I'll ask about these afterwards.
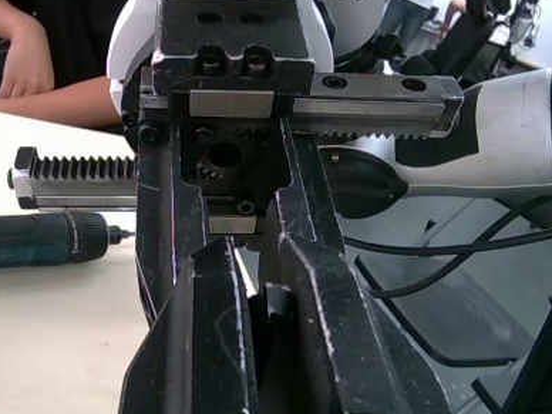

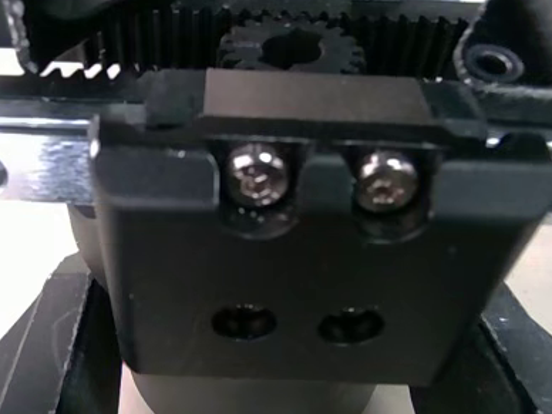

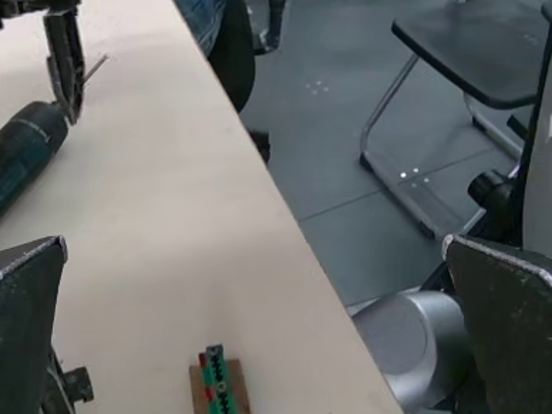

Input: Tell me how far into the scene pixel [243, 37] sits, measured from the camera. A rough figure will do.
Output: 1018 mm
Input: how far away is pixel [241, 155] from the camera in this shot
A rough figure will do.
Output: 411 mm
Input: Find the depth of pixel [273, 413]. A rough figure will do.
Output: 275 mm
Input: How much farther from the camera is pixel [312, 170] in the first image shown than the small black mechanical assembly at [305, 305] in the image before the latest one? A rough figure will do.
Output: 66 mm
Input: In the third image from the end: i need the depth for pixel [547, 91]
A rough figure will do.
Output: 296 mm
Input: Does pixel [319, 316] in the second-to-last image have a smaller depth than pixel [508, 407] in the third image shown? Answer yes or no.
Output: yes
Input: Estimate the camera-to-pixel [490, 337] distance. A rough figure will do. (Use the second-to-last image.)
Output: 68 mm
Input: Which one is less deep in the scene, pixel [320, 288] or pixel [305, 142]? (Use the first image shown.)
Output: pixel [320, 288]
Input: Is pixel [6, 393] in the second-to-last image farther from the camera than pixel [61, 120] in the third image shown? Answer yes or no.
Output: no
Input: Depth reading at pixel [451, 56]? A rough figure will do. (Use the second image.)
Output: 70 mm
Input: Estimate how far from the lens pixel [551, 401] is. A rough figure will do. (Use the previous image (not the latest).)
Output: 61 mm
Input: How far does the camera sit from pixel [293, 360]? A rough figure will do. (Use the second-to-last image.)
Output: 59 mm
